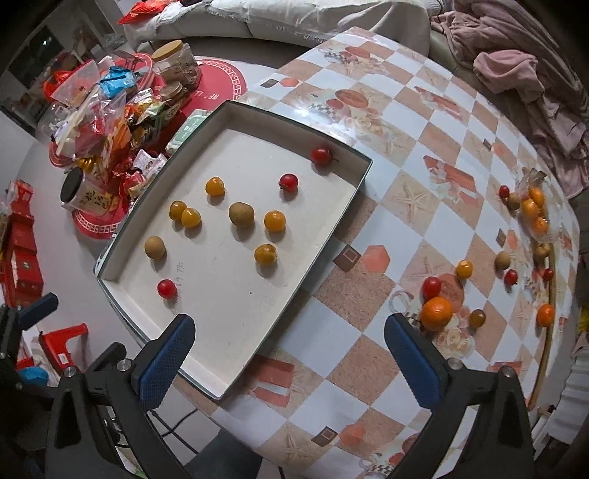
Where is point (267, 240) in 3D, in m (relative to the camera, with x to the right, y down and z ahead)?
(-0.023, -0.011, 0.237)

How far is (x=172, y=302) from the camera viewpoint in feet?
0.75

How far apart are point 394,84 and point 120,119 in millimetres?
651

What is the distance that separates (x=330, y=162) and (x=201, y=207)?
6.35 inches

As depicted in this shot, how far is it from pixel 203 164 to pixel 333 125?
18.0 centimetres

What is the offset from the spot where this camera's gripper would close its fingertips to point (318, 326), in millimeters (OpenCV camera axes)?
(29, 40, 92)

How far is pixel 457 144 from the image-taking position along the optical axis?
252mm

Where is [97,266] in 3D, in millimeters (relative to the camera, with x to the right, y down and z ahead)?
(-293, 24, 253)

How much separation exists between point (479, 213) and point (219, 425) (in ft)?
1.41

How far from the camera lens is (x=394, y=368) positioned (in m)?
0.20

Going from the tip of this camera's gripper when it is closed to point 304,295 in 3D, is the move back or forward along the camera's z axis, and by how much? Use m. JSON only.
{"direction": "forward", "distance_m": 0.100}

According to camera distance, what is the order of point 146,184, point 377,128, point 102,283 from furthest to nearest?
point 146,184, point 377,128, point 102,283

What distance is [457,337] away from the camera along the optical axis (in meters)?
0.20

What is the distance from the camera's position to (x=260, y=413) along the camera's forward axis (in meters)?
0.20

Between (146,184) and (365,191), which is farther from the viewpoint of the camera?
(146,184)

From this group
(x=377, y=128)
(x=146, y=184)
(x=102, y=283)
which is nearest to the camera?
(x=102, y=283)

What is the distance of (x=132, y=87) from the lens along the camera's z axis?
46.8 centimetres

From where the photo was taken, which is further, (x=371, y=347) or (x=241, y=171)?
(x=241, y=171)

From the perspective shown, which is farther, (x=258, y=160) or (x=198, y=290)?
(x=258, y=160)

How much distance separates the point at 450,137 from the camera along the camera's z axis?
25.5 centimetres

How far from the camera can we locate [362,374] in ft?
0.68

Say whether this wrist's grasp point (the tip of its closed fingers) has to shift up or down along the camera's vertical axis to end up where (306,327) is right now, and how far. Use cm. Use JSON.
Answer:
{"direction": "down", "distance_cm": 4.1}

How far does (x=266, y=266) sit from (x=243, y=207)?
0.210 ft

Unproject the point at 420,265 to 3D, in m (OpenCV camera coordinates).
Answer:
(0.147, 0.015, 0.225)

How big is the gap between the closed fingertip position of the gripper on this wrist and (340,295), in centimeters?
11.0

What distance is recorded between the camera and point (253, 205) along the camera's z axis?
0.807 feet

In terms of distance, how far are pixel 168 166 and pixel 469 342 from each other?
1.423ft
